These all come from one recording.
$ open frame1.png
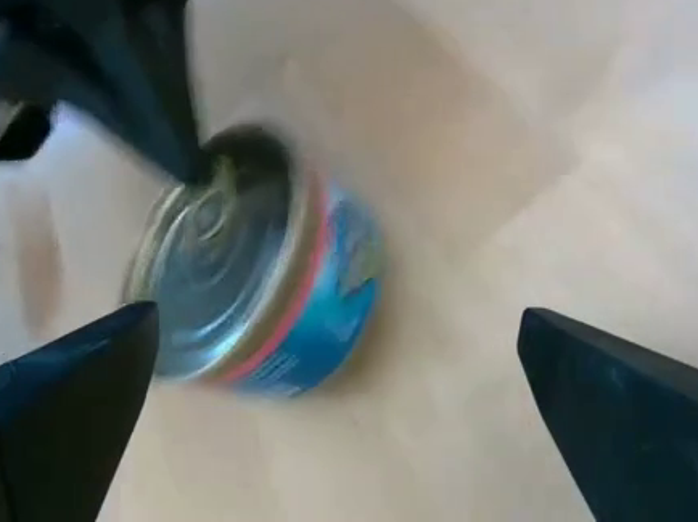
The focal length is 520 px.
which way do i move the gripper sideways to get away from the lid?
right
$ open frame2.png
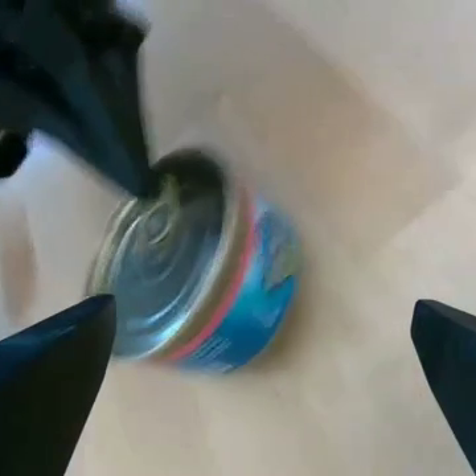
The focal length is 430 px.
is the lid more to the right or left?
left
